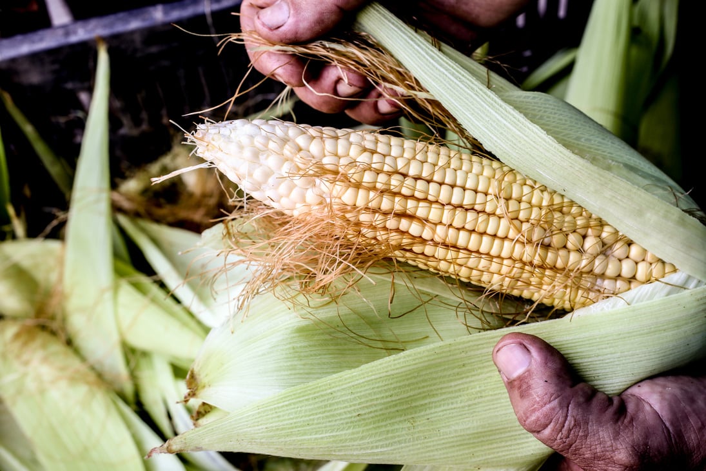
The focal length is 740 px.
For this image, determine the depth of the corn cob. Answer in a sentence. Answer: From the viewpoint of this photo, the corn cob is 10.1 inches away.
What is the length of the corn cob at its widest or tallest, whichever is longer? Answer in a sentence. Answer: The longest visible dimension of the corn cob is 6.8 inches.
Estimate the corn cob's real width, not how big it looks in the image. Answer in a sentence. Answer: The corn cob has a width of 1.6 inches.
